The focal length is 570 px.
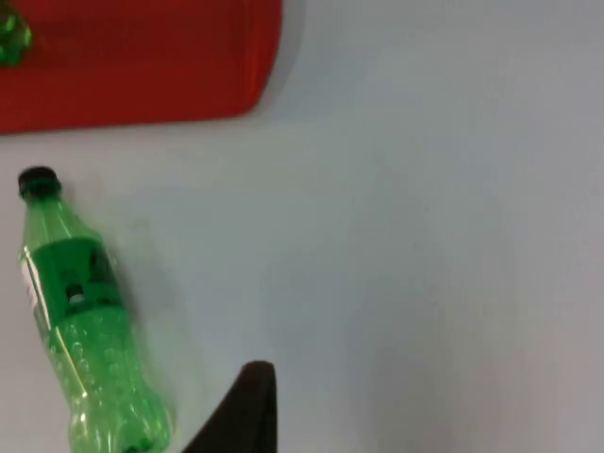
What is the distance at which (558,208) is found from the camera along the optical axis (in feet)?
1.475

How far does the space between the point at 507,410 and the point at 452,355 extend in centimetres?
4.9

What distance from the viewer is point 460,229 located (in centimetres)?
44.8

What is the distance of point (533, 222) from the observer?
446mm

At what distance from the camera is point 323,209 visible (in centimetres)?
46.5

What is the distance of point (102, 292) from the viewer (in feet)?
1.295

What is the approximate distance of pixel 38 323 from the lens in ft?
1.297

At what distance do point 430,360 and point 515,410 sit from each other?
63mm

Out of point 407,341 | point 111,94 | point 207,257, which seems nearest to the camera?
point 407,341

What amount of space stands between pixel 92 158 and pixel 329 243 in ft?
0.730

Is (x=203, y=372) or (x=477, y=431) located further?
(x=203, y=372)

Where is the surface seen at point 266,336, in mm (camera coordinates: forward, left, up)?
(424, 25, -69)

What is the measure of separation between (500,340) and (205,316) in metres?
0.215

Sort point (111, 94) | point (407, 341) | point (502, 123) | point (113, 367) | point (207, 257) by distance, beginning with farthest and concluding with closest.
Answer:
point (111, 94)
point (502, 123)
point (207, 257)
point (407, 341)
point (113, 367)

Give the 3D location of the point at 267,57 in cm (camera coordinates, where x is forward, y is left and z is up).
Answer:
(51.9, 3.0, 16.7)

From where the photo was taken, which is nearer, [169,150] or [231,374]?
[231,374]

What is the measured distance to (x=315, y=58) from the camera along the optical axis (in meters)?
0.532

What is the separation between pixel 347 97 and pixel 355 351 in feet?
0.748

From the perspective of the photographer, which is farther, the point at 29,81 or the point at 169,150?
the point at 29,81

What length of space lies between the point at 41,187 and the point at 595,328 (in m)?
0.422

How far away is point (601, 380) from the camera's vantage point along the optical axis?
0.394 meters

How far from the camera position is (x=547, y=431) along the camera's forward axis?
1.259 ft

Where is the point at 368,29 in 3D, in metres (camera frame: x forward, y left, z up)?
(0.542, -0.063, 0.200)
